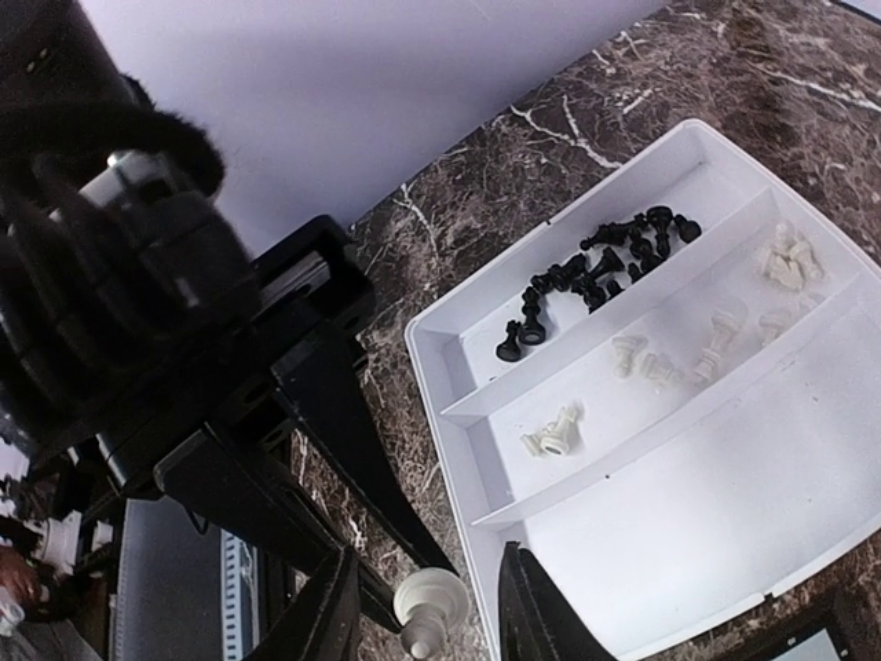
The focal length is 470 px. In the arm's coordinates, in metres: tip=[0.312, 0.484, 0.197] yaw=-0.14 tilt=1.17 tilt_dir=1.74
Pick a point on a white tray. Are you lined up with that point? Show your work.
White tray: pixel (698, 501)
Spot straight below the gripper: (626, 586)
Error right in the image ≈ 0.046 m
Error up in the image ≈ 0.036 m
Image right, in the arm's axes = (cos(yaw), sin(yaw)) = (cos(-0.14), sin(-0.14)) = (0.990, -0.140)
Image up, in the arm's axes = (-sin(yaw), cos(yaw)) = (0.140, 0.990)
Move = error right * image right + error up * image up = 0.046 * (0.990, -0.140) + 0.036 * (0.140, 0.990) = (0.051, 0.029) m
Goal = tip + move = (0.312, 0.484) + (0.051, 0.029) = (0.363, 0.513) m
Length of the move = sqrt(0.051^2 + 0.029^2) = 0.059 m
Lined up (within 0.02 m)? 0.059 >= 0.02, so no
